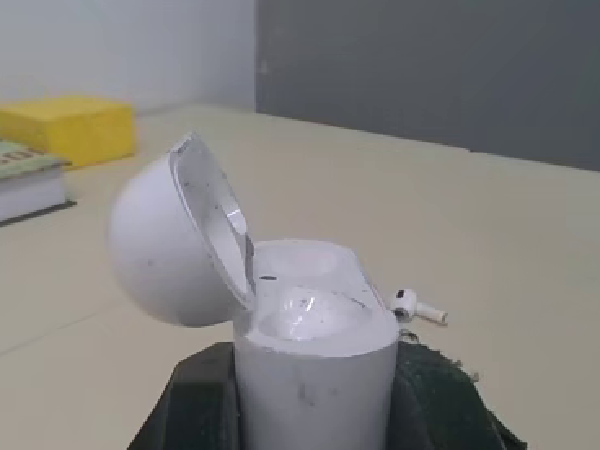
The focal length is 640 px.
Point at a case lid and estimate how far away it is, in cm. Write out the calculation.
Position in the image: (178, 235)
Edges: (143, 172), (218, 322)
Size in the image = √((218 - 143)² + (322 - 172)²) = 168 px
Physical size ≈ 2.0 cm
Distance = focal length × physical size / size in the image = 640 × 2.0 / 168 = 7.6 cm
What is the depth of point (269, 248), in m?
0.09
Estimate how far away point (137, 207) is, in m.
0.07
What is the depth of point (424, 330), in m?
0.32
